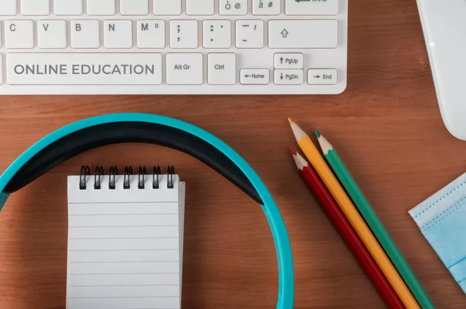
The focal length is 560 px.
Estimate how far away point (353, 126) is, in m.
0.32
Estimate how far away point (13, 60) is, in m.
0.30
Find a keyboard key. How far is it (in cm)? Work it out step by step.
Position in the image: (83, 69)
Endpoints: (6, 69), (161, 69)
Apparent size = 161 - 6 = 155 px
Physical size: about 8.4 cm
Depth = focal length * physical size / apparent size = 560 * 8.4 / 155 = 30.3 cm
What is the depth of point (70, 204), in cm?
30.7
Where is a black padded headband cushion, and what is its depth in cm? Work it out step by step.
Position in the image: (129, 135)
Endpoints: (31, 158), (241, 170)
Apparent size = sqrt((241 - 31)^2 + (170 - 158)^2) = 210 px
Physical size: about 11.4 cm
Depth = focal length * physical size / apparent size = 560 * 11.4 / 210 = 30.4 cm
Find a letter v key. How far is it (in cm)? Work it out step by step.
Position in the image: (52, 34)
Endpoints: (37, 26), (67, 42)
Apparent size = sqrt((67 - 37)^2 + (42 - 26)^2) = 34 px
Physical size: about 1.8 cm
Depth = focal length * physical size / apparent size = 560 * 1.8 / 34 = 29.6 cm
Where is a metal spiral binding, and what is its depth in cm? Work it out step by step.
Position in the image: (126, 178)
Endpoints: (79, 177), (172, 177)
Apparent size = 172 - 79 = 93 px
Physical size: about 5.2 cm
Depth = focal length * physical size / apparent size = 560 * 5.2 / 93 = 31.3 cm
